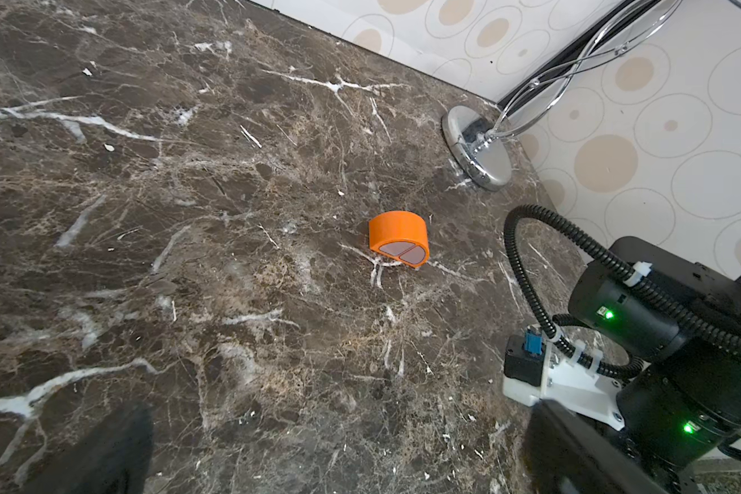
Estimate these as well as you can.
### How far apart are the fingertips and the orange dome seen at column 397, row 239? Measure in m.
0.277 meters

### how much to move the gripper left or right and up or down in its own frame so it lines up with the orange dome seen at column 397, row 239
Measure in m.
0.059 meters right; 0.102 meters down

